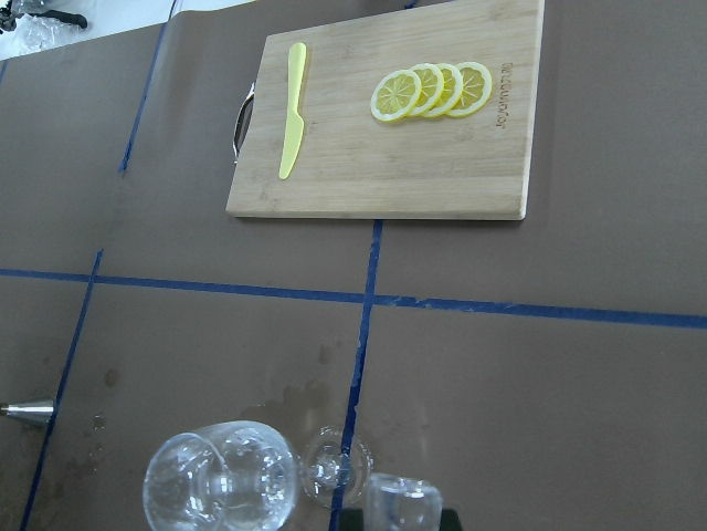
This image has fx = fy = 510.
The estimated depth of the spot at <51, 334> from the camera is 0.68 meters.
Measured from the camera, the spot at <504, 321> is 0.44 meters away.
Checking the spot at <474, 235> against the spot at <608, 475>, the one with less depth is the spot at <608, 475>.
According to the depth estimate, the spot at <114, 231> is 0.68 meters from the camera.
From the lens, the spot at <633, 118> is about 0.44 meters away.
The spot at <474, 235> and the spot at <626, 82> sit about 0.19 meters from each other.
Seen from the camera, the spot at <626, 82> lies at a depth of 0.45 meters.
